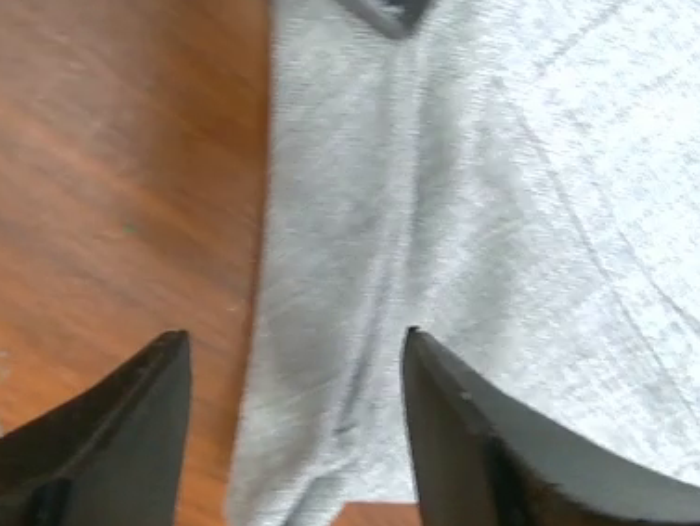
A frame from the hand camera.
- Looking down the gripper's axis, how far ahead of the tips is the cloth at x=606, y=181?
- Roughly 6.3 centimeters ahead of the tips.
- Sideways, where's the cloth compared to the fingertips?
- 8.5 centimeters right.
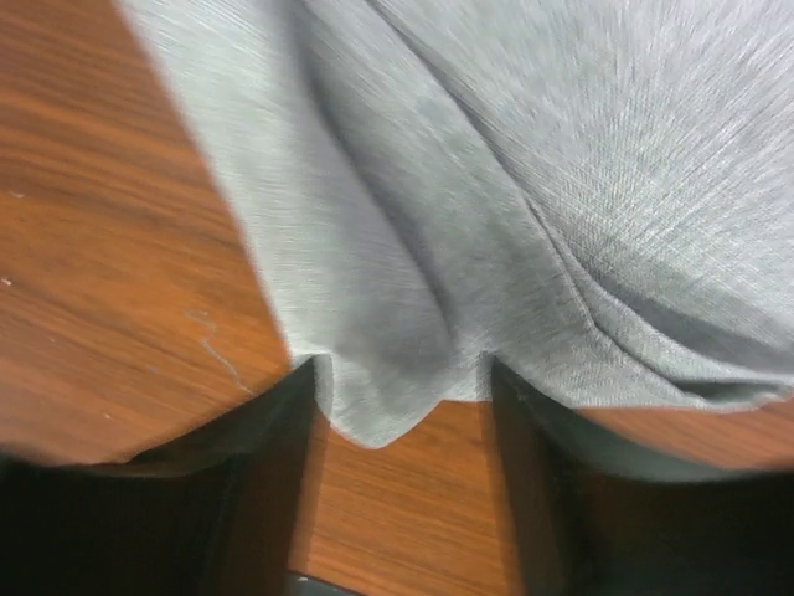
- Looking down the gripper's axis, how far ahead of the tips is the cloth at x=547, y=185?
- Roughly 3.3 centimeters ahead of the tips.
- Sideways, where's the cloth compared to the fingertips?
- 4.1 centimeters right.
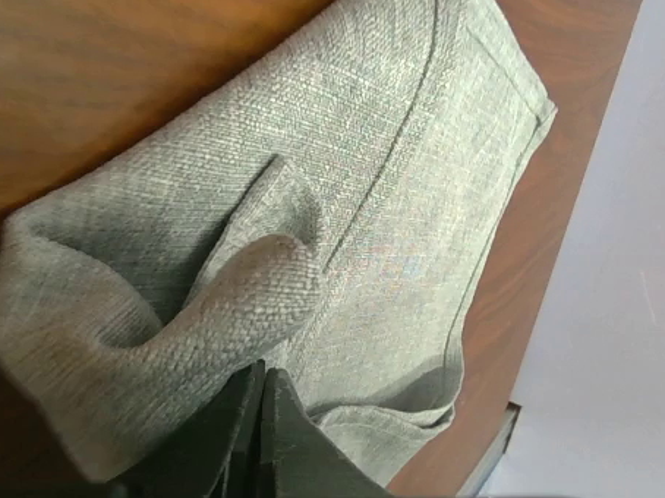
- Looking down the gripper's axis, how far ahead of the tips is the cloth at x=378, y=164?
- Roughly 6.6 centimeters ahead of the tips.
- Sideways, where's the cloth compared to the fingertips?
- 3.5 centimeters right.
